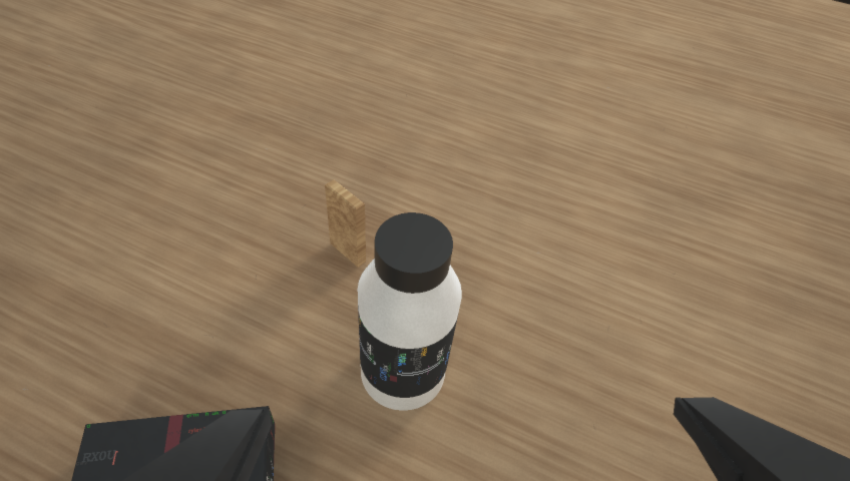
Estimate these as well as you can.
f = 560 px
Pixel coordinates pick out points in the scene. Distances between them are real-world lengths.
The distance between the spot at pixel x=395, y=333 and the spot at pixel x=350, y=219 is 10 centimeters.
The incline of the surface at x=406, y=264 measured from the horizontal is 0°.
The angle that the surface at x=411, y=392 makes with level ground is 90°.
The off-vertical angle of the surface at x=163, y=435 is 90°.
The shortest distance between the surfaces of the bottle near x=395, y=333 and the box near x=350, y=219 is 5 centimeters.
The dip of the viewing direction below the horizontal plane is 50°.
